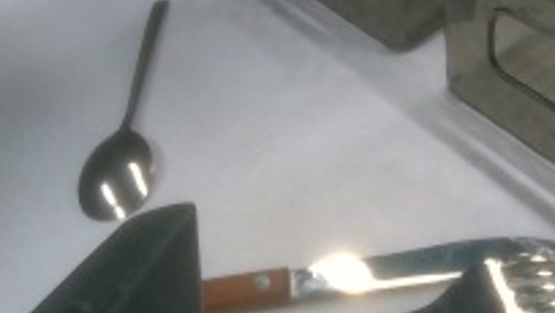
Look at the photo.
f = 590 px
The range from the camera to the spoon at (x=126, y=145) is 30 cm.
Point (x=232, y=227) has a depth from the camera of 26 cm.
Comparing point (x=47, y=9) with point (x=545, y=58), the object at greater depth is point (x=47, y=9).
Measured from the camera, the farther of point (x=1, y=303) and point (x=23, y=202) is point (x=23, y=202).
Looking through the camera, point (x=412, y=80) is about 30 cm away.
In this image, the depth of point (x=259, y=210) is roughly 26 cm.
